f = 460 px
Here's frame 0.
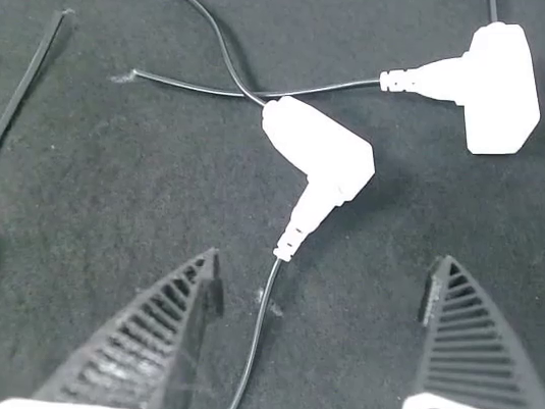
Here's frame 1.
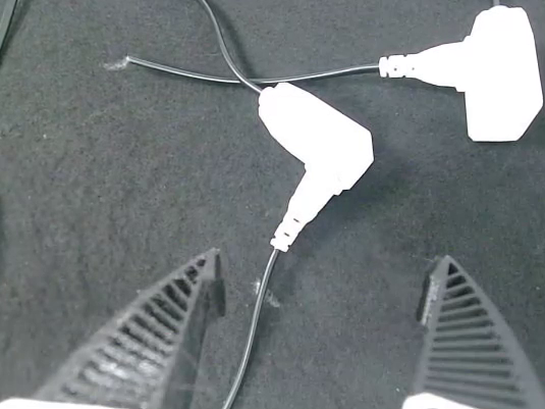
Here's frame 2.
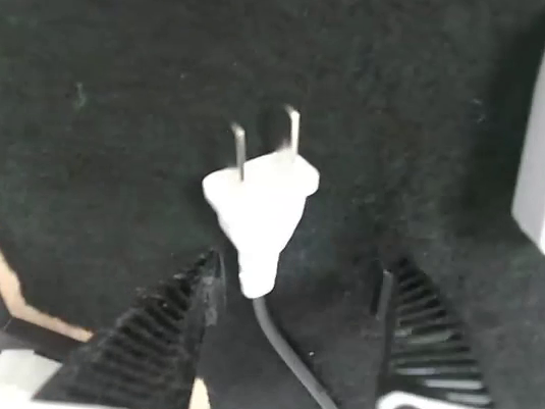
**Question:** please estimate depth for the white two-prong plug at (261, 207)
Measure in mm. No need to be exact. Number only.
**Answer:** 106

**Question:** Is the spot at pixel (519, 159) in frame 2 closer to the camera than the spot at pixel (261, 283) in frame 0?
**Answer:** yes

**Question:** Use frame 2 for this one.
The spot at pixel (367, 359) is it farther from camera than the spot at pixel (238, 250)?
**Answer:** yes

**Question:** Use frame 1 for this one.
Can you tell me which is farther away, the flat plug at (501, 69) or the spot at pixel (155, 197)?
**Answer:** spot at pixel (155, 197)

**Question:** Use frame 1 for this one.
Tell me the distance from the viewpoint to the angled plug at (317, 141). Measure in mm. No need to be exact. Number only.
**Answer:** 198

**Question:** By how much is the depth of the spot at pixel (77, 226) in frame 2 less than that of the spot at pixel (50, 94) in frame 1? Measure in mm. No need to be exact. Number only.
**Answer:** 136

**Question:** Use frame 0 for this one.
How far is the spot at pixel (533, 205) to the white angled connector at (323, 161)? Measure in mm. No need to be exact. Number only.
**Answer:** 90

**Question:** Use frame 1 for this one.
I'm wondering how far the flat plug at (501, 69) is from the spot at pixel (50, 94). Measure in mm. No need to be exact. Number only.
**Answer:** 226

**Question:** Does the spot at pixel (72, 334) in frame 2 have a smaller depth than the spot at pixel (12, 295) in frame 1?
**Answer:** yes

